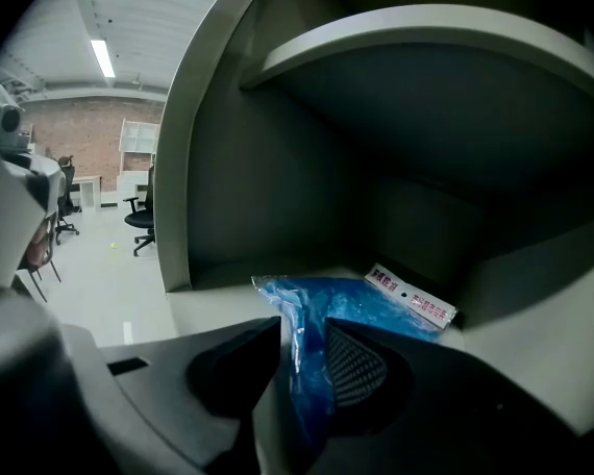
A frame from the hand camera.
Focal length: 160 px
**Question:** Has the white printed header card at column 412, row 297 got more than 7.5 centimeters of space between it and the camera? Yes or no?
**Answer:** Yes

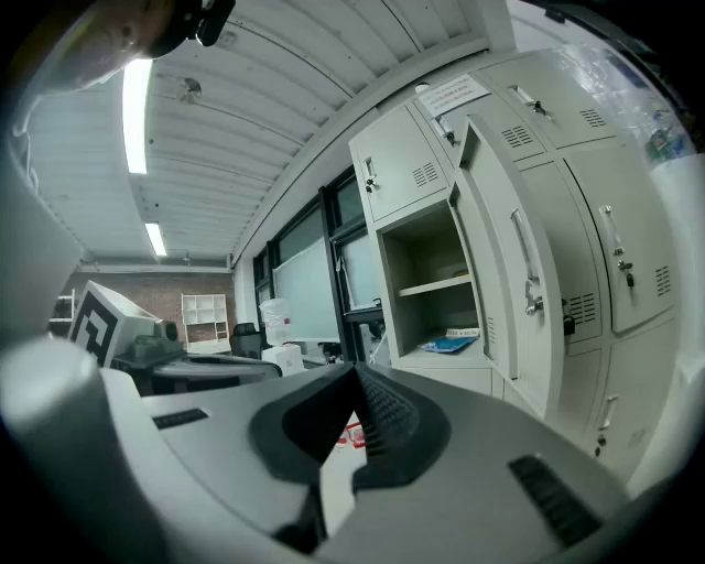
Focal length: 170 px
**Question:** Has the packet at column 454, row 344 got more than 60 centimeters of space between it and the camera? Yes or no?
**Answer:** No

